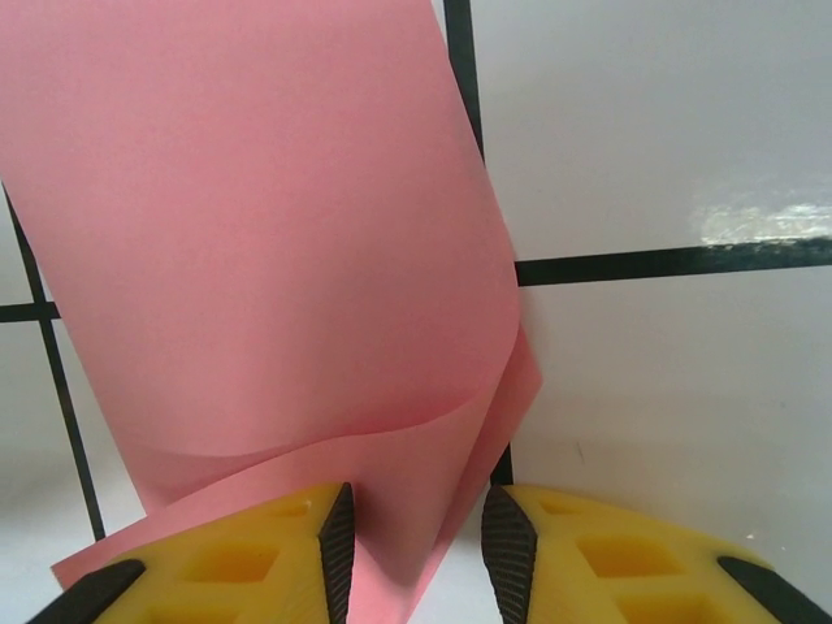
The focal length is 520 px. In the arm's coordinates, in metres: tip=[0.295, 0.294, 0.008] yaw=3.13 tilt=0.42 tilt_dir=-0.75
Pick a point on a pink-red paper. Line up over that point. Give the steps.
Pink-red paper: pixel (247, 182)
Spot straight below the gripper: (427, 505)
Gap right in the picture: about -0.032 m
Gap up in the picture: about 0.059 m
Picture right, in the arm's axes = (cos(yaw), sin(yaw)) = (cos(3.13), sin(3.13)) = (-1.000, 0.012)
Picture up, in the arm's axes = (-sin(yaw), cos(yaw)) = (-0.012, -1.000)
Move = gap right * picture right + gap up * picture up = -0.032 * (-1.000, 0.012) + 0.059 * (-0.012, -1.000) = (0.031, -0.059) m
Target = tip + move = (0.295, 0.294) + (0.031, -0.059) = (0.326, 0.235) m
Length of the move = sqrt(0.031^2 + (-0.059)^2) = 0.067 m
Lined up before the move (within 0.02 m)? 0.067 >= 0.02, so no
